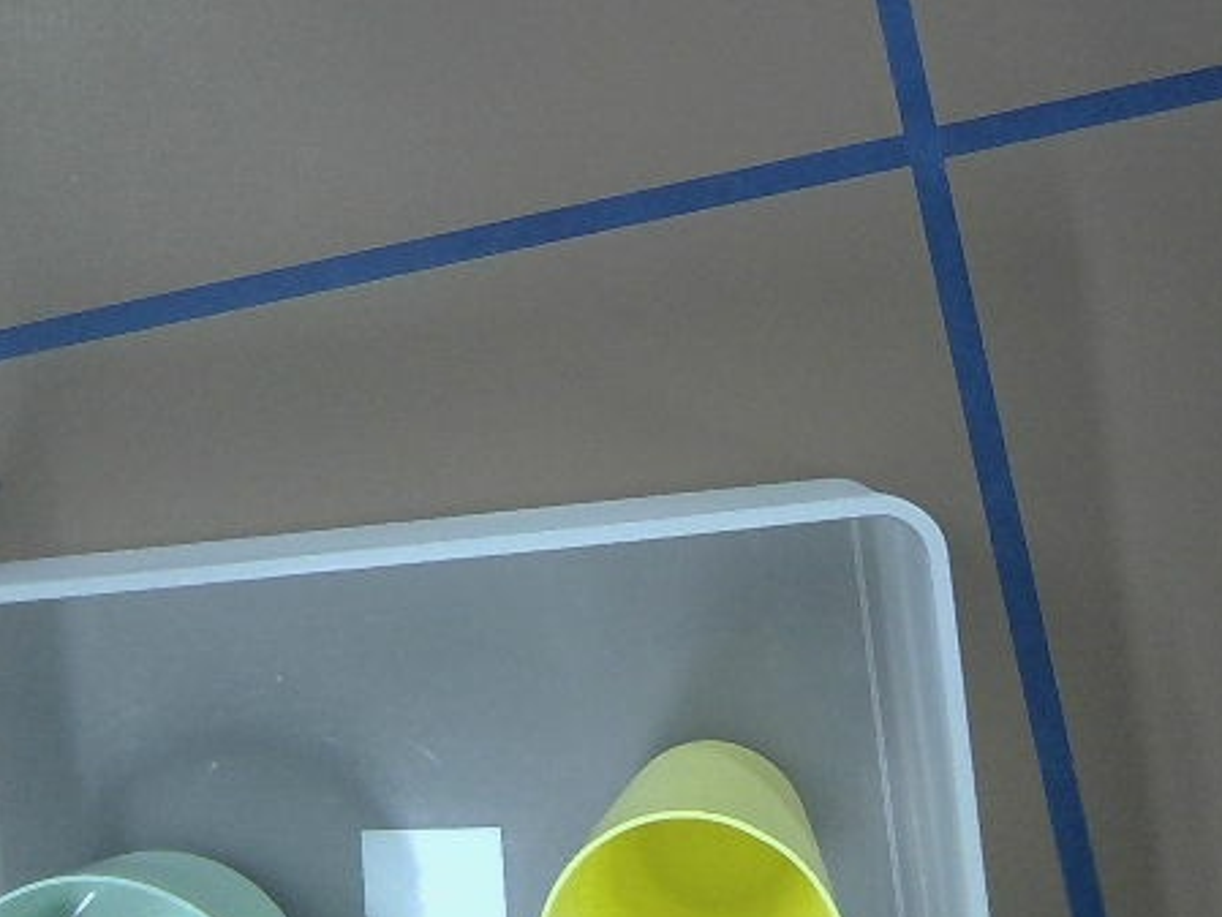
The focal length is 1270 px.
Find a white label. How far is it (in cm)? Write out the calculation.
Pixel: (434, 885)
Edge pixels: (363, 880), (504, 880)
Size in pixels = 504 − 363 = 141 px
Real size ≈ 4.5 cm
Depth = focal length × real size / size in pixels = 1270 × 4.5 / 141 = 40.5 cm
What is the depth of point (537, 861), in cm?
39.1
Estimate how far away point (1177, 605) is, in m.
0.373
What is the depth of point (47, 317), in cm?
41.3
